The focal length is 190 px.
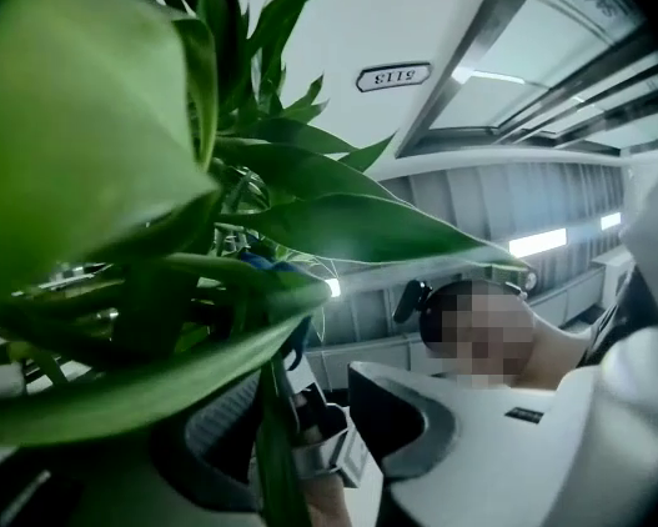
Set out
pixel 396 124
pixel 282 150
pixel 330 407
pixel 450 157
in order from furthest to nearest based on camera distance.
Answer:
pixel 450 157 → pixel 396 124 → pixel 282 150 → pixel 330 407

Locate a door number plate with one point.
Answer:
(392, 76)

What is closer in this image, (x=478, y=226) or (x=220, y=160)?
(x=220, y=160)

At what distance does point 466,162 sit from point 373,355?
7.777 ft

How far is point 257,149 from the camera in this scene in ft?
0.608

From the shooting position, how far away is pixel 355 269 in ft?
6.826

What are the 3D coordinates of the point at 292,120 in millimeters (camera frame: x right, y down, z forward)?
(-45, -196, 221)

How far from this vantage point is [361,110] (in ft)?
2.160

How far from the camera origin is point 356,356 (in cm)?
202.9

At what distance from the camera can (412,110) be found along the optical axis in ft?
2.307

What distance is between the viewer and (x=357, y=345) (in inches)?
81.84

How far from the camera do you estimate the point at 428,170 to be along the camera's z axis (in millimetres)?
1860

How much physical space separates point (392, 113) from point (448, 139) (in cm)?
76.5

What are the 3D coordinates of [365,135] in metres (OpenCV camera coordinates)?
(0.201, -0.675, 0.894)

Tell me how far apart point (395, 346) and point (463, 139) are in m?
2.030

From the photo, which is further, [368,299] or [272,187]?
[368,299]

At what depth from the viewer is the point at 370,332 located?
224.9 centimetres

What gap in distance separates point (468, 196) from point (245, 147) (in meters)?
2.524
